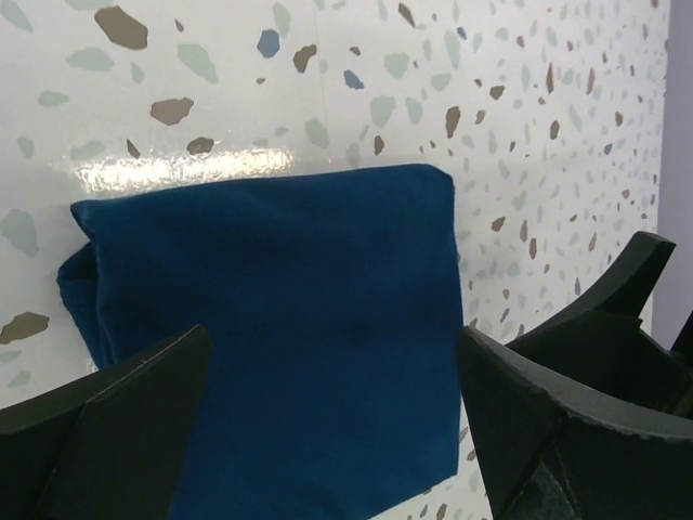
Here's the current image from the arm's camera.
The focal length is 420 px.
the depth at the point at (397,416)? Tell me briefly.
Maybe 0.274 meters.
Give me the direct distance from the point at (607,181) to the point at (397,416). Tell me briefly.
It's about 0.371 meters.
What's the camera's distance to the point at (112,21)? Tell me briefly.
Estimated at 0.184 meters.
